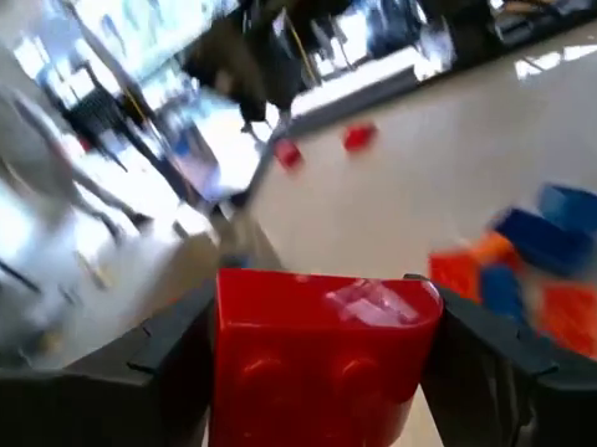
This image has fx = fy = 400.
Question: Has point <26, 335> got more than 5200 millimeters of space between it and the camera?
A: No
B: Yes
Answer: A

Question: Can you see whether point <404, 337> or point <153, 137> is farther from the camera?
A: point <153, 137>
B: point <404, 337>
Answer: A

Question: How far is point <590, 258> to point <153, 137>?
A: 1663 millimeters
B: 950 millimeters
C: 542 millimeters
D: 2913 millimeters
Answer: D

